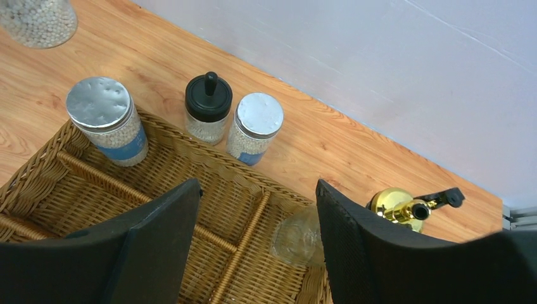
How far does the black cap seen at x=208, y=92 sit to either side of the jaws?
A) 0.069 m left
B) 0.069 m right
A) 0.069 m left
The wicker basket seen at x=69, y=190 — how far ahead of the fingertips along the approach axis?
A) 0.057 m
B) 0.224 m
C) 0.444 m
D) 0.113 m
D) 0.113 m
At what distance from the camera does the black cap seen at x=208, y=92 appear?
A) 0.163 m
B) 0.347 m
C) 0.076 m
B) 0.347 m
How far would the fingers have to move in a straight line to touch the grey-lidded jar seen at x=101, y=110?
A) 0.116 m
B) 0.201 m
B) 0.201 m
Tell me which way, left or right, the TCP should go for the wicker basket seen at x=69, y=190.
A) right
B) left
B) left
